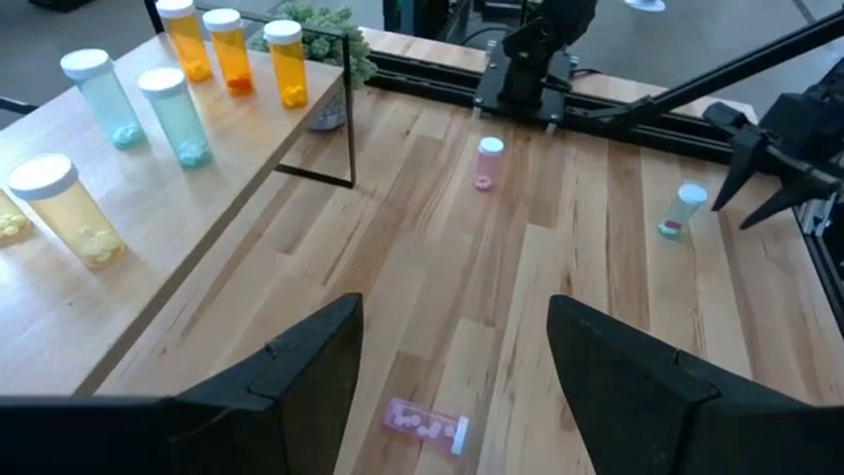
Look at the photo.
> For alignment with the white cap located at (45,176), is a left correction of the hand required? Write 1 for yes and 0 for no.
1
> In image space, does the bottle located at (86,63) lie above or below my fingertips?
above
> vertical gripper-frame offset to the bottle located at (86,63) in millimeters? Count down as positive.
-69
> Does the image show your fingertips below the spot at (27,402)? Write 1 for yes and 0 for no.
0
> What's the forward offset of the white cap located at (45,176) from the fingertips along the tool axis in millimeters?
99
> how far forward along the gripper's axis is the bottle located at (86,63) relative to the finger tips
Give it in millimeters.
188
